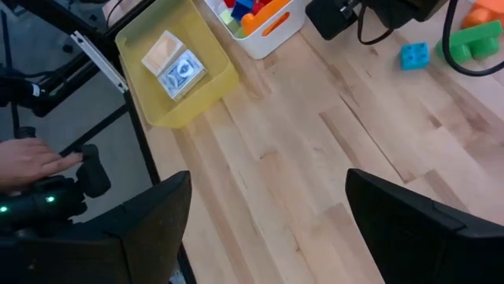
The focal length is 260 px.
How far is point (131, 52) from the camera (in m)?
0.569
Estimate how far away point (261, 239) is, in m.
0.407
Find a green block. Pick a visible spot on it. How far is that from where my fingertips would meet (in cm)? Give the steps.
Where the fingertips would meet: at (275, 183), depth: about 10.9 cm
Green block: at (475, 40), depth: about 33.9 cm
Ahead = object depth - fingertip depth = 33.9 - 10.9 = 23.0 cm
Right of the fingertips: about 29.0 cm
Down from the fingertips: about -15.1 cm
Total distance = sqrt(ahead^2 + right^2 + down^2) = sqrt(23.0^2 + 29.0^2 + (-15.1)^2) = 40.0 cm
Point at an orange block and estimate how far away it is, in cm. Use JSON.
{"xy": [487, 12], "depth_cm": 34.3}
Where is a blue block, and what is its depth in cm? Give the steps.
Pixel: (415, 58)
Opposite edges: (413, 44), (416, 68)
Span in pixels = sqrt((416 - 413)^2 + (68 - 44)^2) = 24 px
Real span: about 3.6 cm
Depth = focal length * real span / span in pixels = 260 * 3.6 / 24 = 39.0 cm
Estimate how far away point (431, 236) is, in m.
0.064
